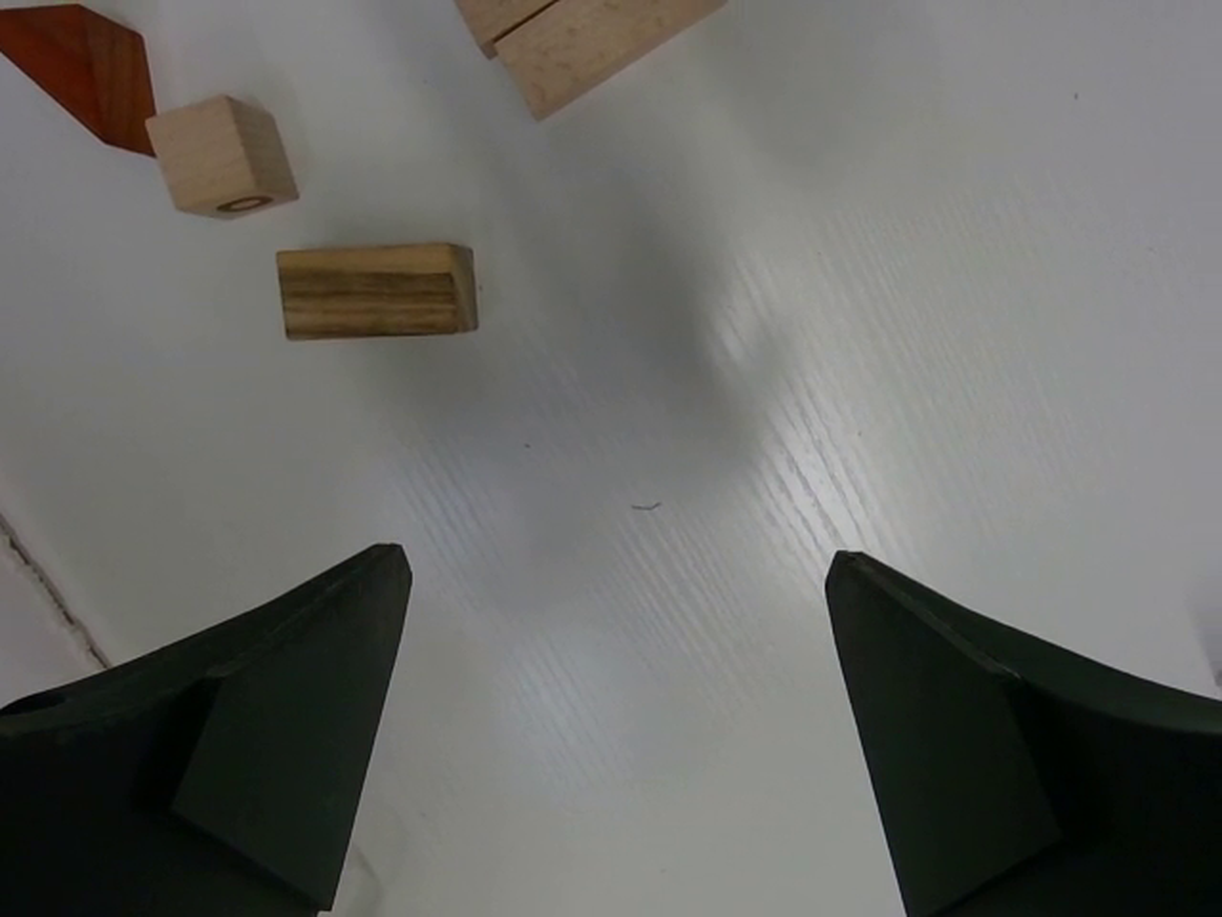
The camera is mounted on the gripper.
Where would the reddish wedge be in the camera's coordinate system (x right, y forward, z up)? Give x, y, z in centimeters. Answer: (-17.3, 23.9, 12.8)
